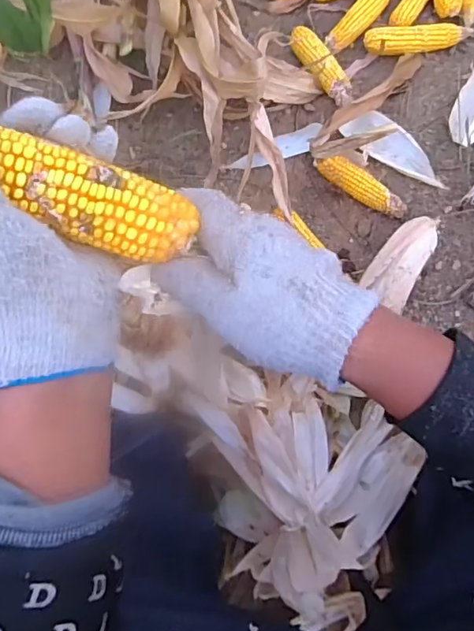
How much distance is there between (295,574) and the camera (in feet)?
2.25

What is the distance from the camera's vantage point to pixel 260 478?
70.0cm

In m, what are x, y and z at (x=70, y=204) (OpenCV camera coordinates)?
(-0.090, -0.064, 0.288)

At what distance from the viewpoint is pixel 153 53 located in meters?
0.84

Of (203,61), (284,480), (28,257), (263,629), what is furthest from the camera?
(203,61)

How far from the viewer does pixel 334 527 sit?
703 mm

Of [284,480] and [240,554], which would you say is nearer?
[284,480]

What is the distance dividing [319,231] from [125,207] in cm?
61.1

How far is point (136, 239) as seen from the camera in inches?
12.07

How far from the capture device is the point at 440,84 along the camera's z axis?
2.813ft

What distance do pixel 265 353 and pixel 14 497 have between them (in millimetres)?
141

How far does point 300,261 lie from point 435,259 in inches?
24.00

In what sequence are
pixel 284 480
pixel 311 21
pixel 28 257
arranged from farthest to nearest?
1. pixel 311 21
2. pixel 284 480
3. pixel 28 257

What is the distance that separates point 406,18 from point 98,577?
96.5 centimetres

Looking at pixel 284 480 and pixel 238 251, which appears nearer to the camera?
pixel 238 251

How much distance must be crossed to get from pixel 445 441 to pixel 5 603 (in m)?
0.23

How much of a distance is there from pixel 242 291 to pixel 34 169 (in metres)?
0.13

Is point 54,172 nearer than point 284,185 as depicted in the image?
Yes

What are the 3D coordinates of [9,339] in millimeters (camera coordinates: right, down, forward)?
(-113, 7, 282)

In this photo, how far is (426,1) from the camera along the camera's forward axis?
87.0 cm

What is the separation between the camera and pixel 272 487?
690mm

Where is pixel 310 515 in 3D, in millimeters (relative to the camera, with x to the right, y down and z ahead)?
(89, 221, 662)

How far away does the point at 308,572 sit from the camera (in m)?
0.68
